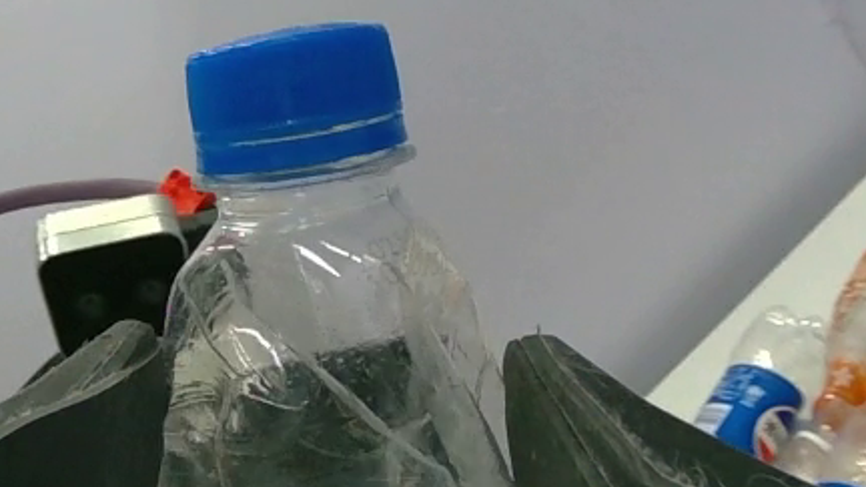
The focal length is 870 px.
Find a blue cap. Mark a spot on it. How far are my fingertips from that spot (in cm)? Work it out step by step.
Where the fingertips would meet: pixel (341, 346), depth ~ 14.9 cm
Blue cap: pixel (291, 89), depth ~ 11.9 cm
Ahead = object depth - fingertip depth = 11.9 - 14.9 = -3.0 cm
Right of the fingertips ~ -0.6 cm
Down from the fingertips ~ -3.9 cm
Straight-line distance = sqrt(ahead**2 + right**2 + down**2) = sqrt((-3.0)**2 + (-0.6)**2 + (-3.9)**2) = 5.0 cm
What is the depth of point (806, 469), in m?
0.549
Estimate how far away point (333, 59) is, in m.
0.120
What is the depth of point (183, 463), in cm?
12.8
